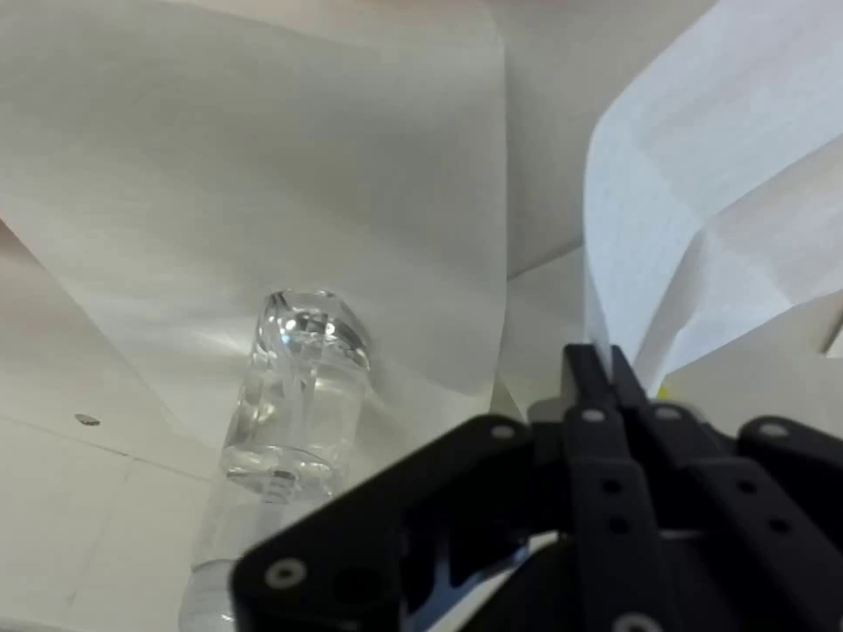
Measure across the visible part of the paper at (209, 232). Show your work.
Actual size ≈ 18.5 cm
Edge pixels: (11, 228), (503, 238)
Size in pixels = √((503 − 11)² + (238 − 228)²) = 492 px
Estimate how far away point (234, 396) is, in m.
0.336
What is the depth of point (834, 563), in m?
0.078
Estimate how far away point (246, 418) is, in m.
0.259
